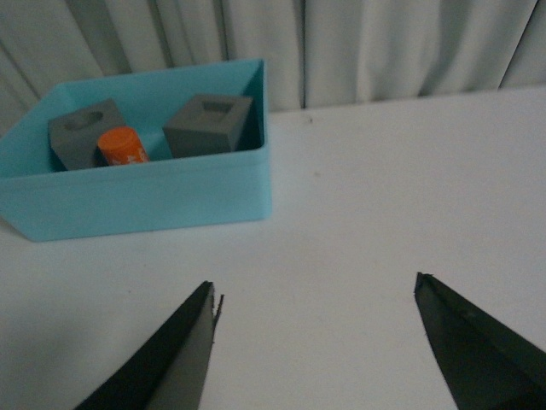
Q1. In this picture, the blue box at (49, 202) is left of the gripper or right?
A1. left

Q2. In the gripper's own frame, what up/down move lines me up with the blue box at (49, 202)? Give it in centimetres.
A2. down 10.7 cm

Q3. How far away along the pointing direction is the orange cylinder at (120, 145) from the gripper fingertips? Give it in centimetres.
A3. 29.3 cm

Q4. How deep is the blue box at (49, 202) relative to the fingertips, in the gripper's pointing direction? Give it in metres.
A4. 0.242 m

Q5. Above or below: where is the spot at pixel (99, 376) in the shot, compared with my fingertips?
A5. below

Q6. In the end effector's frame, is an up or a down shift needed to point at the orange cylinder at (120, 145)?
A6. down

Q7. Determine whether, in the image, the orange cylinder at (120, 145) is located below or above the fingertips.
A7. above

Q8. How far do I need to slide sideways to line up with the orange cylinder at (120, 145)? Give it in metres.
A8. left 0.183 m

